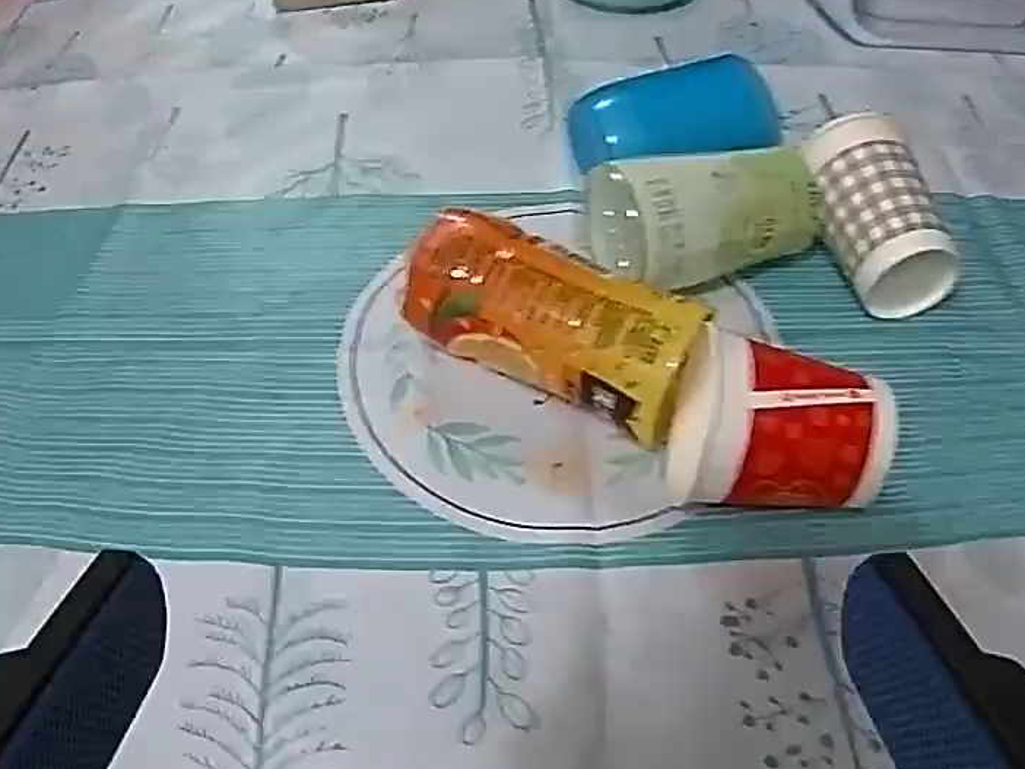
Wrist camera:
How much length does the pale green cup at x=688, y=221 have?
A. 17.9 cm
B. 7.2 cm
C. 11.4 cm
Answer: C
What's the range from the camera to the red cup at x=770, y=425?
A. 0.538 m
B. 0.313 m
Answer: B
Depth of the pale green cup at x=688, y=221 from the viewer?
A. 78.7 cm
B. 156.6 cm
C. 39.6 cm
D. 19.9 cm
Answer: C
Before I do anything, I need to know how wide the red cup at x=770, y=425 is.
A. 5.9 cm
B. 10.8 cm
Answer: A
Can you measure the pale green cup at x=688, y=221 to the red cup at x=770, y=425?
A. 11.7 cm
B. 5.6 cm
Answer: A
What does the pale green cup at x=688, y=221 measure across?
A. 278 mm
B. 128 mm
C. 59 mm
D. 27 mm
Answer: C
